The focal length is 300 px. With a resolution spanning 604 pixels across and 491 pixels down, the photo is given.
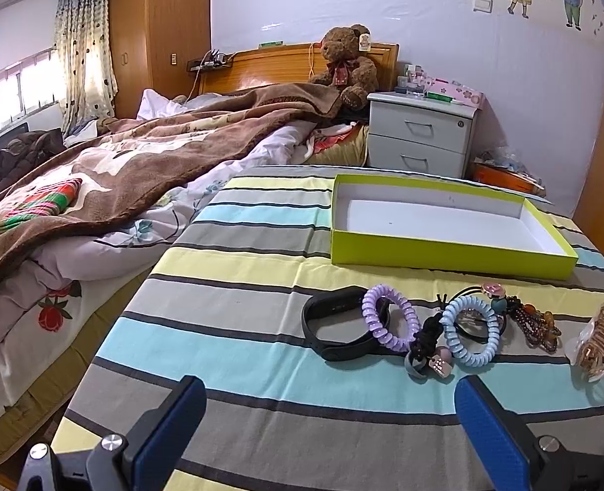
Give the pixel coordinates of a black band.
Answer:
(333, 321)

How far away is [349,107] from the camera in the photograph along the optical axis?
3.847 feet

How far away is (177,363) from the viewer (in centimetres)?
19.0

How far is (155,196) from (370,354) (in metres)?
0.545

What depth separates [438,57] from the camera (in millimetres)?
1190

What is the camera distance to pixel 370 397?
0.164 m

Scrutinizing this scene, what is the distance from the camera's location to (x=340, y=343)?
0.649ft

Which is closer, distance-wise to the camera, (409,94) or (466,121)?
(466,121)

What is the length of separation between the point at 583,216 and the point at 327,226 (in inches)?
54.16

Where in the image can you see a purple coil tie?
(390,319)

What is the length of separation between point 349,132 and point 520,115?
86.0 cm

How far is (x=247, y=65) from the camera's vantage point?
1761 mm

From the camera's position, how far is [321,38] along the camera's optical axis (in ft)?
4.877

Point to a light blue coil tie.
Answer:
(473, 331)

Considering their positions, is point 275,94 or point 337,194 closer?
point 337,194

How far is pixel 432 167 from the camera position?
1056mm

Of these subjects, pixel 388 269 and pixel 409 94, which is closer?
pixel 388 269

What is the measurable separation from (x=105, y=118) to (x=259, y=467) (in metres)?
2.745

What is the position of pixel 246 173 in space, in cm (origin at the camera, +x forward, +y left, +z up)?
(50.2, 9.4, 12.4)

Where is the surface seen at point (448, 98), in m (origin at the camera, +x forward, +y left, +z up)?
(1.101, -0.609, 0.665)

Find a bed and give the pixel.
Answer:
[61, 208]
